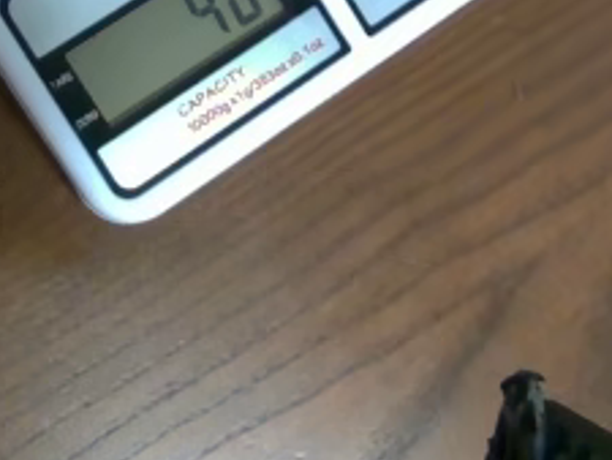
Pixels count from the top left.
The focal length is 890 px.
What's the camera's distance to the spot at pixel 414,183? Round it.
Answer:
The camera is 24 cm from the spot at pixel 414,183.
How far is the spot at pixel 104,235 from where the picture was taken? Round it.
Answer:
It's roughly 21 cm from the lens.
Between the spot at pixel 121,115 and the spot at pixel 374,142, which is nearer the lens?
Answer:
The spot at pixel 121,115 is in front.
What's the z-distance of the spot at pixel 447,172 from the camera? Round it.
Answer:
The depth is 25 cm.
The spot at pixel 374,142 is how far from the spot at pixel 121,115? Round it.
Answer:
approx 7 cm
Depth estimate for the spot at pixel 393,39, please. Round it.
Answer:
It's 23 cm away.
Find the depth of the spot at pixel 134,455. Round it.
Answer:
Somewhere near 21 cm.
